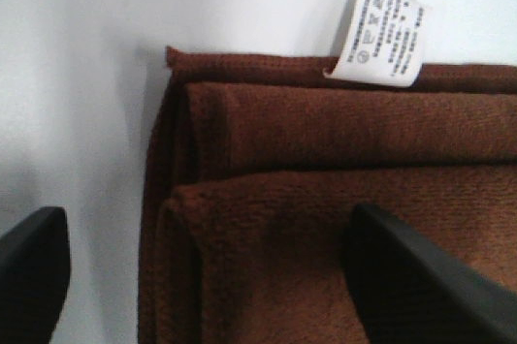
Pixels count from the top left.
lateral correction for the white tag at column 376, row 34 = 5.3 cm to the right.
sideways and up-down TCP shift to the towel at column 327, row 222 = 3.0 cm to the right, then 0.5 cm up.
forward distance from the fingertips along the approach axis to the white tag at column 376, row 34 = 4.5 cm.
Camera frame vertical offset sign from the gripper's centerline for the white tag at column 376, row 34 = Up.
